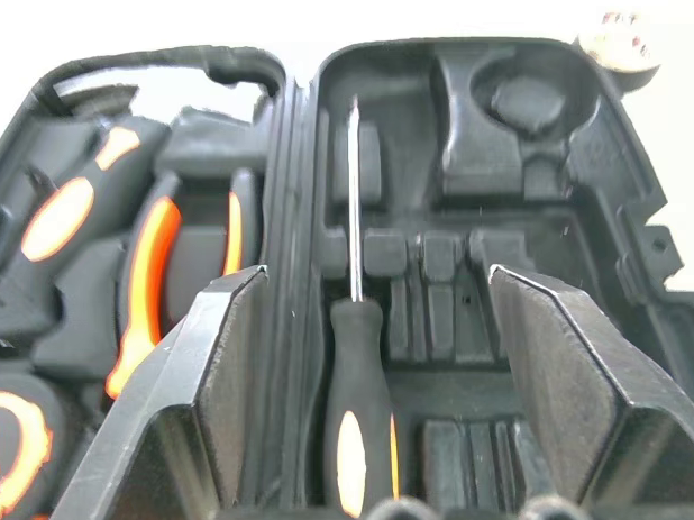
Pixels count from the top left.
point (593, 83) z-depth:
20.9cm
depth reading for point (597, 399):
6.4cm
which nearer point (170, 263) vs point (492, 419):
point (492, 419)
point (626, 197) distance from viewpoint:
17.9cm
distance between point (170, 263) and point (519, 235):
14.2cm
